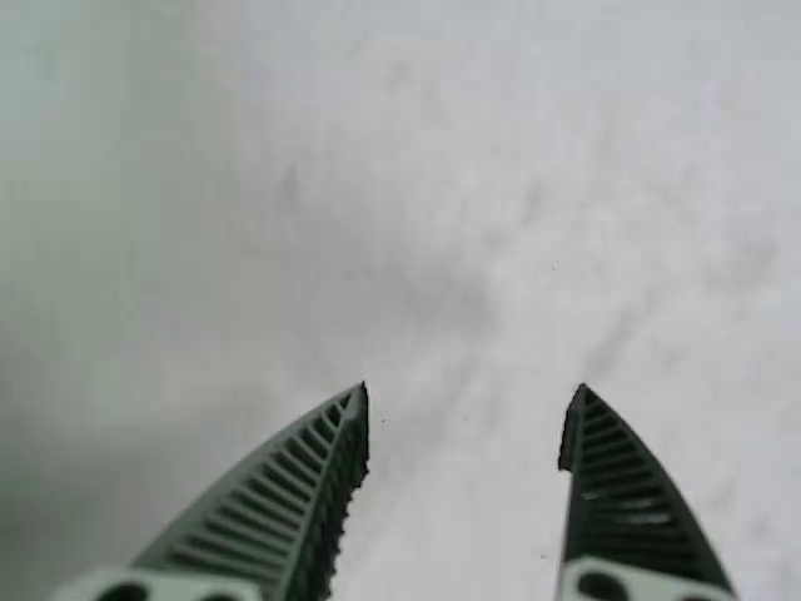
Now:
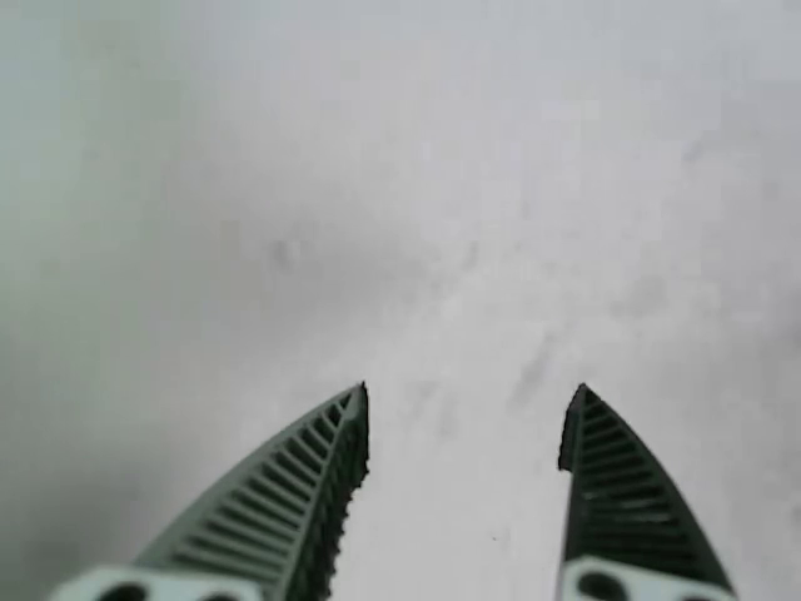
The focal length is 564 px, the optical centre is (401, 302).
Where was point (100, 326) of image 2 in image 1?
[62, 259]
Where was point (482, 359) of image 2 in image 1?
[542, 336]
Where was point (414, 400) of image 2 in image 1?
[453, 379]
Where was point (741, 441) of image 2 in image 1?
out of view
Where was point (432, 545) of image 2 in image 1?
[462, 553]
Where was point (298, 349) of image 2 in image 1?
[311, 307]
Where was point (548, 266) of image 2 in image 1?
[639, 223]
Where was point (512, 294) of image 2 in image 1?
[588, 257]
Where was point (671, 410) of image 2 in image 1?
[772, 414]
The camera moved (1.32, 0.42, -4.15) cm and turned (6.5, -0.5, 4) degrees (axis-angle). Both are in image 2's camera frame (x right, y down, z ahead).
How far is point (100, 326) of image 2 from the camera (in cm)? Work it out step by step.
Match in image 1: (62, 259)
Lens distortion: small
Without the rotation = (62, 259) rotated by (-6.5, 0.5, -4) degrees = (69, 347)
Shift in x = 69 - 100 = -31 px
Pixels from centre = 69 - 401 = -332 px
Depth = (focal length × move right - pixels from centre × move ahead) / shift = (564 × 1.32 - (-332) × (-4.15)) / (-31) = (744.48 - 1377.8) / (-31) = -633.32 / (-31) = 20.4 cm
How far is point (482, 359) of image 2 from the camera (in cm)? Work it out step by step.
Match in image 1: (542, 336)
Lens distortion: small
Without the rotation = (542, 336) rotated by (-6.5, 0.5, -4) degrees = (553, 391)
Shift in x = 553 - 482 = 71 px
Pixels from centre = 553 - 401 = 152 px
Depth = (focal length × move right - pixels from centre × move ahead) / shift = (564 × 1.32 - 152 × (-4.15)) / 71 = (744.48 - (-630.8)) / 71 = 1375.28 / 71 = 19.4 cm
